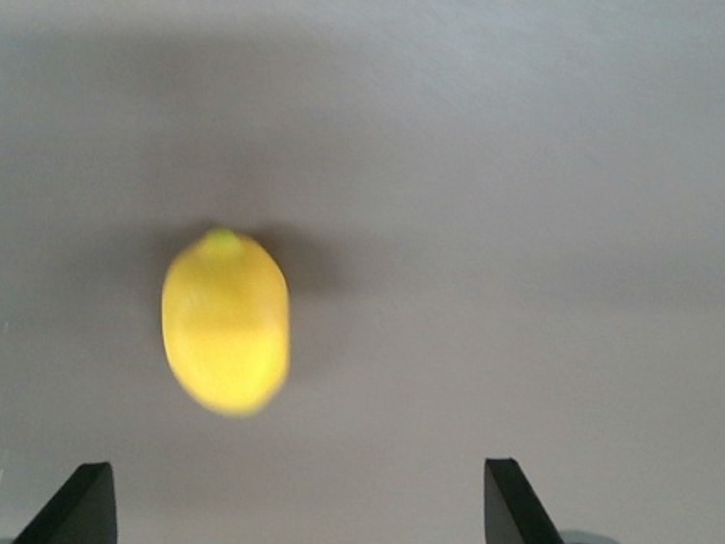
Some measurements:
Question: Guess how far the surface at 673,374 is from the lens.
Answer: Looks like 35.7 cm.

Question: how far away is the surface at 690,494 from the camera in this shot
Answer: That's 38.6 cm.

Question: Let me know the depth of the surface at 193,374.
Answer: 28.9 cm, roughly.

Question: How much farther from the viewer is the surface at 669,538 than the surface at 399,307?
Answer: It's 6.1 cm farther away.

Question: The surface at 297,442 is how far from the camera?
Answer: Close to 36.1 cm.

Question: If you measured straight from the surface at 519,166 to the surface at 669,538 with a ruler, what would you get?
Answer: About 25.7 cm, straight-line.

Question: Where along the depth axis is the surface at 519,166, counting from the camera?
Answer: That's 31.2 cm.

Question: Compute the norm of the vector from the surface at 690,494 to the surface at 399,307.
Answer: 21.6 cm

